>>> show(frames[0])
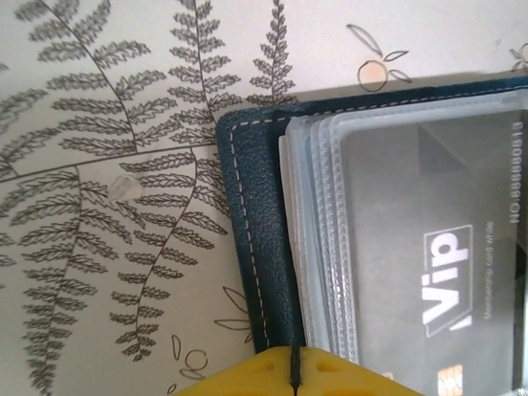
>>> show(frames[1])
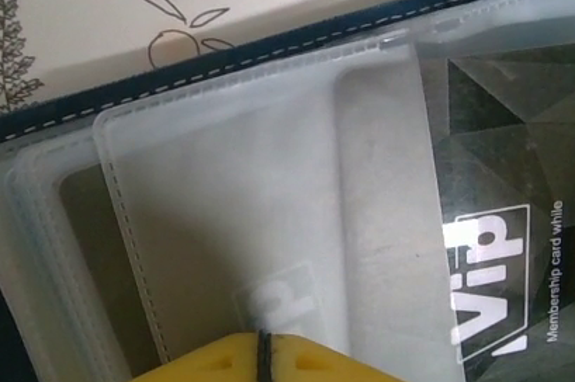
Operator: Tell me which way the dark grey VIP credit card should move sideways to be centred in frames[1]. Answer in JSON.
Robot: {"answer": "left"}
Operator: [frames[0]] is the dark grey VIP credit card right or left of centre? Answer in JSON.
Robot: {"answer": "right"}
